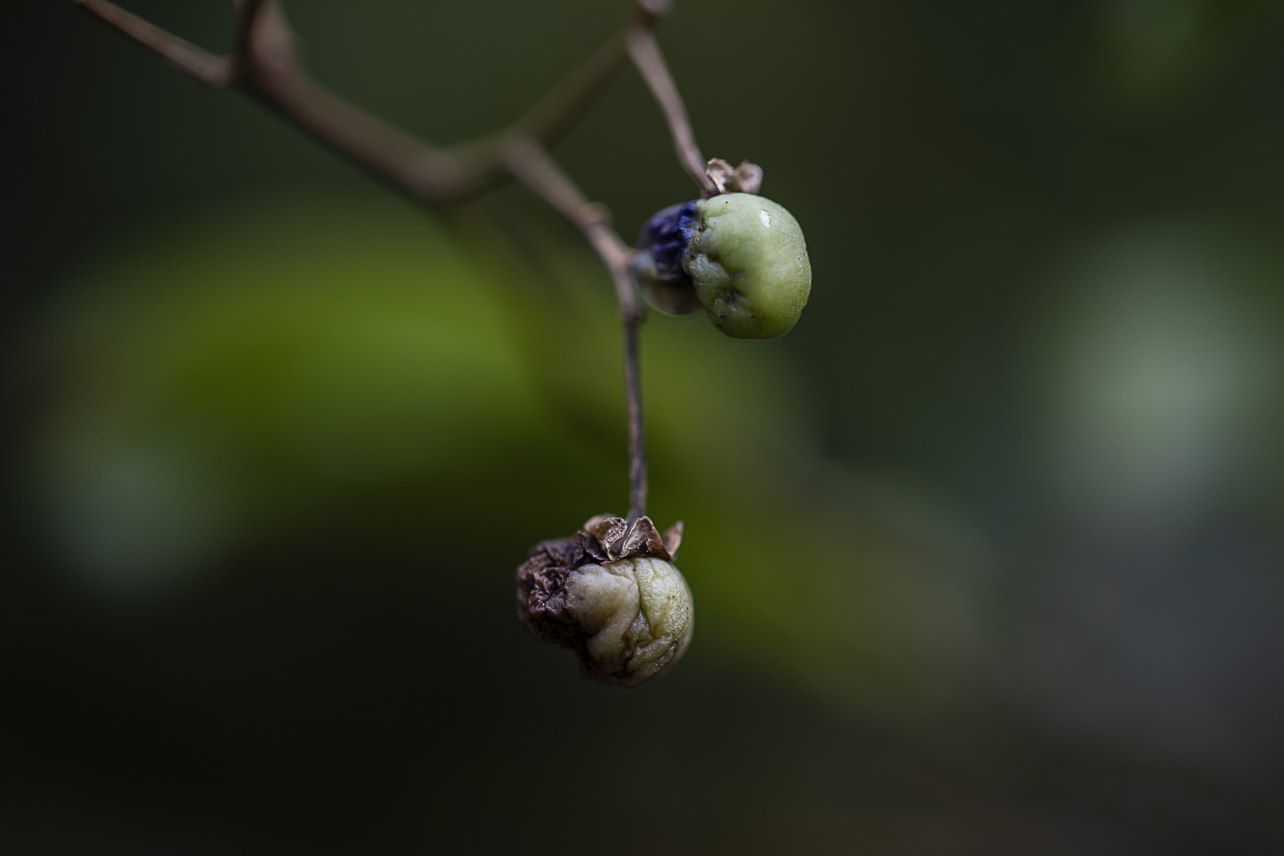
Input: Looking at the picture, what's the actual width of the thin twig near (615,262)?
Output: 0.1 cm
Input: How long would the thin twig near (615,262) be if I held it up to a ruler?
Output: 2.3 cm end to end.
